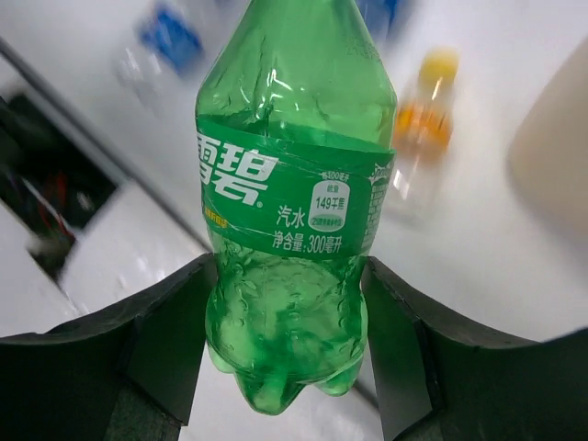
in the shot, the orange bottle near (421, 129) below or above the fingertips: above
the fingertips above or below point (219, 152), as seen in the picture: below
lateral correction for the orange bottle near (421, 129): right
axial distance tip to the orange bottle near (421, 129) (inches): 7.7
